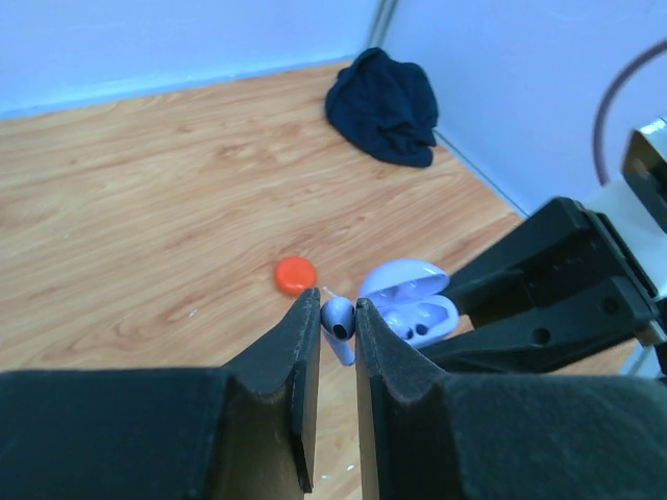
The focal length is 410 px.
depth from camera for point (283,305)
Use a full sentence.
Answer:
Measured from the camera, point (283,305) is 45.5 centimetres away.
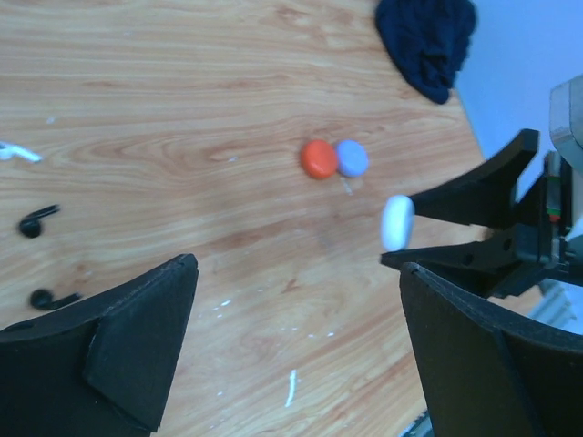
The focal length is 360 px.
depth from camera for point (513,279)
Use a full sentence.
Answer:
Measured from the camera, point (513,279) is 20.9 centimetres away.
